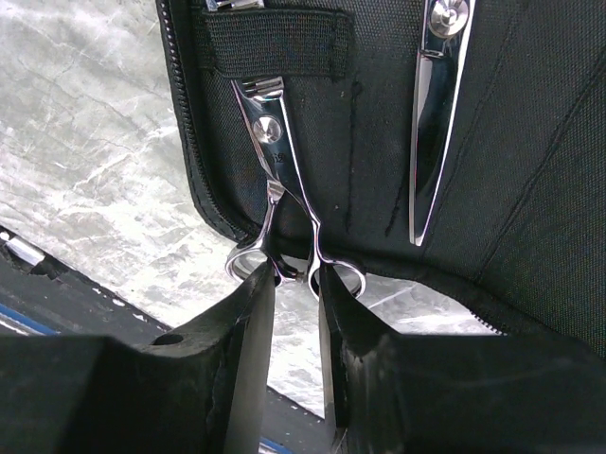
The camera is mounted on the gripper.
(1) How much distance lies between the point at column 337, row 310 and the point at column 257, row 29, point to point? Use centimeters. Round it. Use a full sentence.
Solution: From the point at column 337, row 310 to the point at column 257, row 29 it is 7cm.
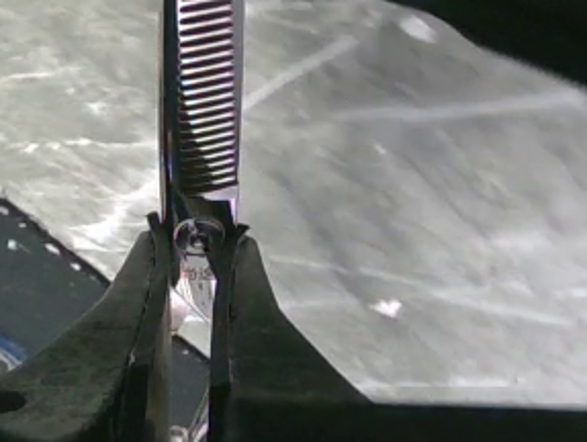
(2) How much distance lies between the point at column 313, row 258 and the point at column 516, row 74, point to point? Use centimeters. Round it. Use a full sentence.
Solution: From the point at column 313, row 258 to the point at column 516, row 74 it is 9cm.
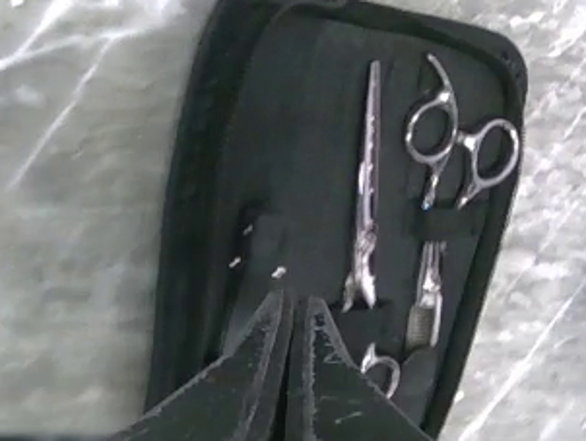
(3) How much distance lies between the point at column 210, row 241 and the point at column 55, row 179, point to point? Use centimeters. Round it. Use a full sentence.
Solution: From the point at column 210, row 241 to the point at column 55, row 179 it is 6cm.
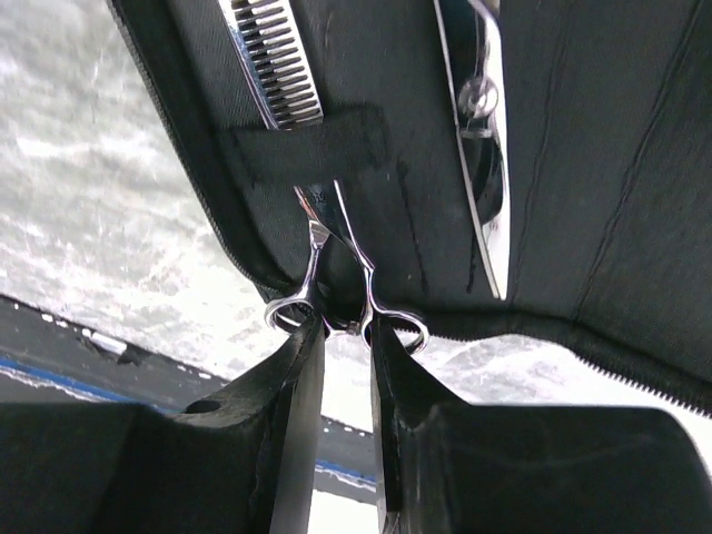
(4) How much distance lies between the point at column 594, row 208 and the point at column 253, row 204, point to point? Use centimeters. Round it. Use a full sentence.
Solution: From the point at column 594, row 208 to the point at column 253, row 204 it is 10cm.
